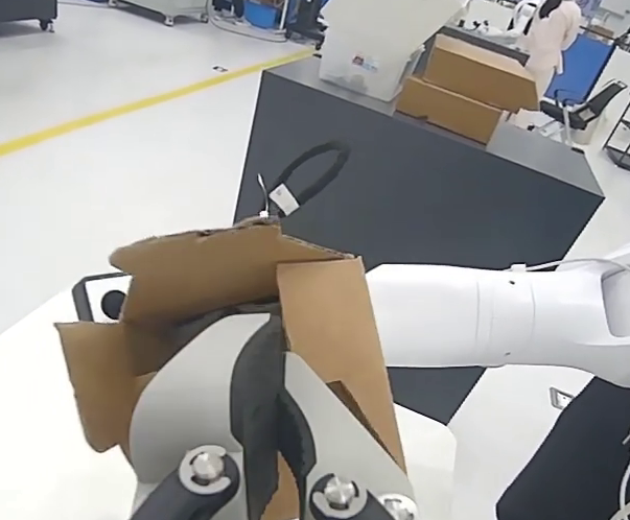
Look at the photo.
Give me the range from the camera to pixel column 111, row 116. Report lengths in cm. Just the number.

311.6

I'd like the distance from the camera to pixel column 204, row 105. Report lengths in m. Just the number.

3.746

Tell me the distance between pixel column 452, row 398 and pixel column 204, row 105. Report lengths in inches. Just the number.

119.3

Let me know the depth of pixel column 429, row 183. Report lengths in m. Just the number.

1.120

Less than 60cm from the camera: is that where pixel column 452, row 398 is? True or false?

false

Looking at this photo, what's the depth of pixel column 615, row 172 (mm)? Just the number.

5632

